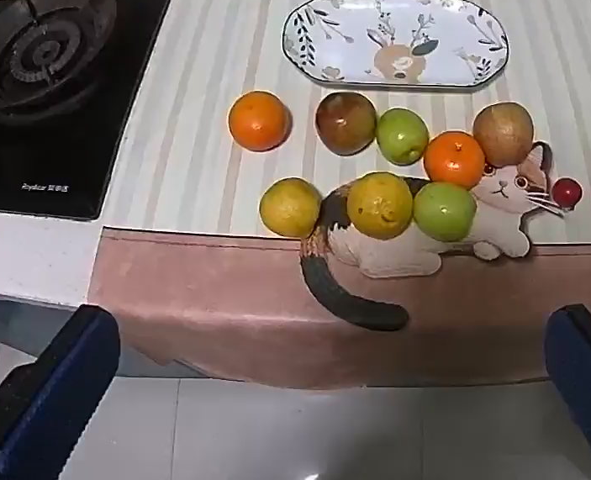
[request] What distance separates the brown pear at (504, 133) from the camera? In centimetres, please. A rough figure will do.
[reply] 49 centimetres.
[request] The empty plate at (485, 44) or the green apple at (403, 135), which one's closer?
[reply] I'd say the green apple.
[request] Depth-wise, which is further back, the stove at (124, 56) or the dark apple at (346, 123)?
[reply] That would be the stove.
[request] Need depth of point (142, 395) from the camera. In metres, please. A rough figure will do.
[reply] That's 1.24 metres.
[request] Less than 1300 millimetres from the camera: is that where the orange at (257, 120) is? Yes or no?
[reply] Yes
